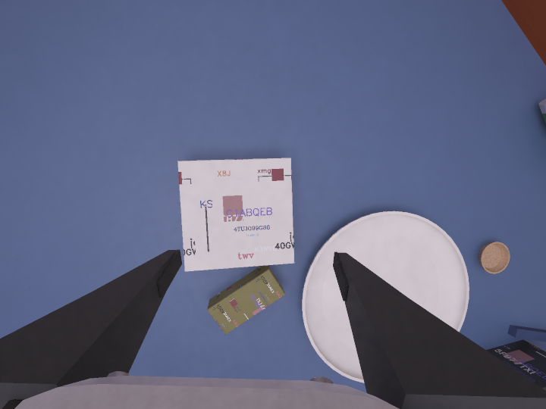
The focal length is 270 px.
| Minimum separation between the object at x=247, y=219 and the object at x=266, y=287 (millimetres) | 10 mm |
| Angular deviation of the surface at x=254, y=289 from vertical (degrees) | 90° |
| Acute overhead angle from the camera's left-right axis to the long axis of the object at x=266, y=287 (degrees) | 32° |
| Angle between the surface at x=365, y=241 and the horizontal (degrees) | 0° |
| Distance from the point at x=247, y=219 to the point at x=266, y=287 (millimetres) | 103 mm |
